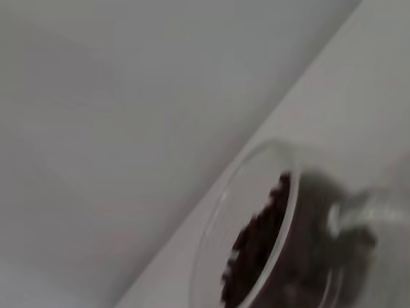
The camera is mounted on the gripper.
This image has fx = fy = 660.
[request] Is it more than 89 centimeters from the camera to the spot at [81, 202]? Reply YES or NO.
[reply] NO
